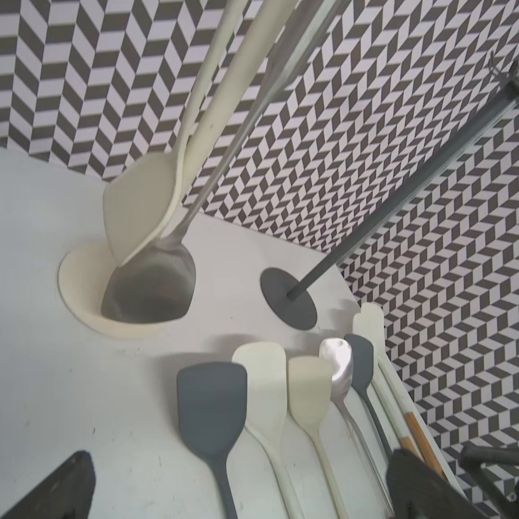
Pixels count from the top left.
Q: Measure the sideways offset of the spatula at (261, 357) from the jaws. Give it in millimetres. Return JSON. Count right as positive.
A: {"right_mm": 52}
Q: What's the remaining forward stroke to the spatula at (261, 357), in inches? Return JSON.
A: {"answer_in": 10.0}
